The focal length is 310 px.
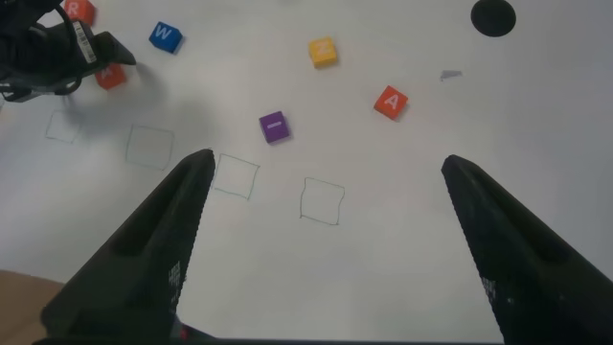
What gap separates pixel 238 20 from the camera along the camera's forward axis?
0.420 meters

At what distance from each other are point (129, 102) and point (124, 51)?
0.228 ft

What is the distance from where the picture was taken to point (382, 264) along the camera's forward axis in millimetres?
366

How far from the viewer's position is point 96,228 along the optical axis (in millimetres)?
377

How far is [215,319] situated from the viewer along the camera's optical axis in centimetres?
35.8

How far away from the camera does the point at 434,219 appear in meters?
0.373

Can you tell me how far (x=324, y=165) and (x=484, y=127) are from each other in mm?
208

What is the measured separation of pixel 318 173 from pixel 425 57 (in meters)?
0.211

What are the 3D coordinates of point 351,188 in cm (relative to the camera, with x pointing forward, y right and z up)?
(38.1, 5.9, -1.5)

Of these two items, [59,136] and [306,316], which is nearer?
[306,316]

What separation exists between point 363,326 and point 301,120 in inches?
10.10

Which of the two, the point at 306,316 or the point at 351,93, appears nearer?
the point at 306,316

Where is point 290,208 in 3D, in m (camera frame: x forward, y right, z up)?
(0.378, -0.016, -0.039)

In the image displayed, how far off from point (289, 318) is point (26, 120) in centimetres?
42.3

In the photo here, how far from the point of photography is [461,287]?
1.181 feet

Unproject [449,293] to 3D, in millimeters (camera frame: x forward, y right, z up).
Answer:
(359, 169, -137)

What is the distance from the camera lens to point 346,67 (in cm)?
40.6

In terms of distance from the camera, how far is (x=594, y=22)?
0.411m

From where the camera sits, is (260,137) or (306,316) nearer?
(306,316)

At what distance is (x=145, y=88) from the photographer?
40.7 centimetres

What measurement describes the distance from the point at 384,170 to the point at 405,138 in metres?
0.049
